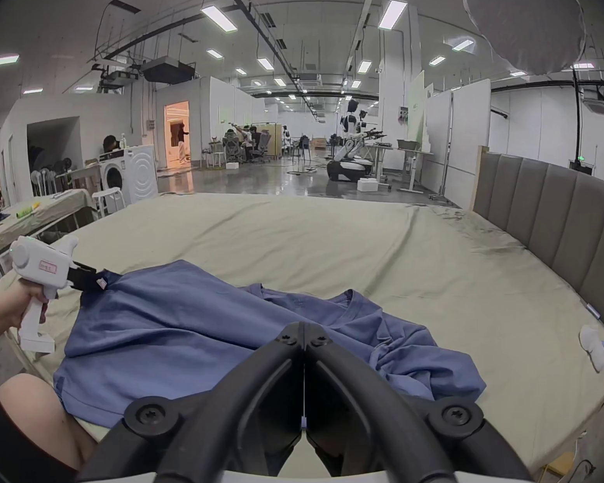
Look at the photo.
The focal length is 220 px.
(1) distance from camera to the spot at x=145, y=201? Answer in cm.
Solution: 107.5 centimeters
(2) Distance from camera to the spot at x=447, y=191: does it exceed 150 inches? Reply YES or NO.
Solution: NO
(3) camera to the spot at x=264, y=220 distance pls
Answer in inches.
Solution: 31.2 inches
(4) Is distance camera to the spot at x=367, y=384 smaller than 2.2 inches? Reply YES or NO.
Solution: NO
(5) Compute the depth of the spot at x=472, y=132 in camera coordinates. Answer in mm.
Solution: 2036 millimeters
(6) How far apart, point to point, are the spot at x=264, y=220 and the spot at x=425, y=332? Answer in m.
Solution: 0.639 meters
